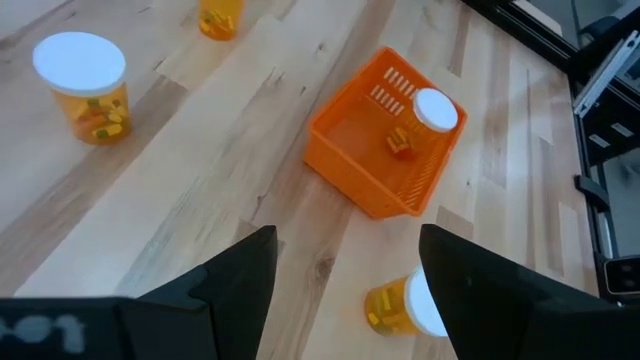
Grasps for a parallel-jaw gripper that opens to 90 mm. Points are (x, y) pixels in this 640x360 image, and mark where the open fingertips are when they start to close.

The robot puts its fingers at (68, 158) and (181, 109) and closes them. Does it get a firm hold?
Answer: No

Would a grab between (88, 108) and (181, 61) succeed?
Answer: No

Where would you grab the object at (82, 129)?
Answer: [[28, 100], [146, 86]]

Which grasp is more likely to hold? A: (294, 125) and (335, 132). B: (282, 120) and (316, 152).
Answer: A

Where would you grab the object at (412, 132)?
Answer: [[381, 111], [453, 165]]

